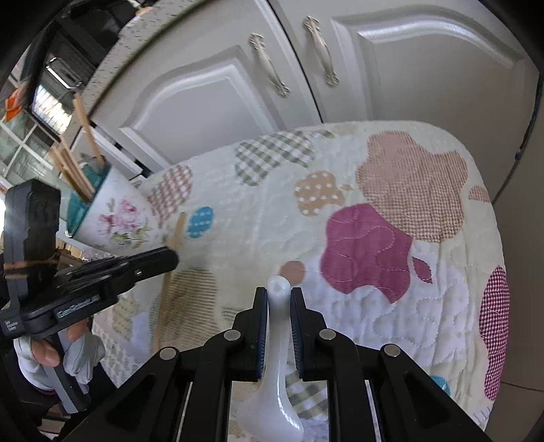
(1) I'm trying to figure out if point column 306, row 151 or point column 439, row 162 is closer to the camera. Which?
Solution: Point column 439, row 162 is closest.
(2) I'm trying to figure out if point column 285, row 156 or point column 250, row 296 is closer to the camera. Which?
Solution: Point column 250, row 296 is closest.
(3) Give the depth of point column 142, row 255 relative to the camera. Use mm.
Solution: Close to 150 mm.
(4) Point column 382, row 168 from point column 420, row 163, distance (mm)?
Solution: It's about 42 mm.
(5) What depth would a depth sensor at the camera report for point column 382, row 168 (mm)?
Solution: Close to 171 mm.
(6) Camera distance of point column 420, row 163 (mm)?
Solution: About 155 mm.
